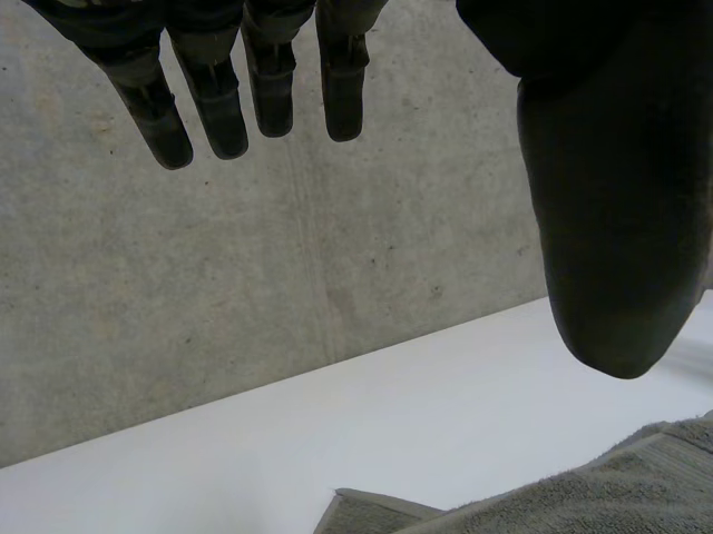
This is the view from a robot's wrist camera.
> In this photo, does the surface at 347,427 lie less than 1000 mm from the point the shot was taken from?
yep
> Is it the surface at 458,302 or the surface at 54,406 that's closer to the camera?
surface at 54,406
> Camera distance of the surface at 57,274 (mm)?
560
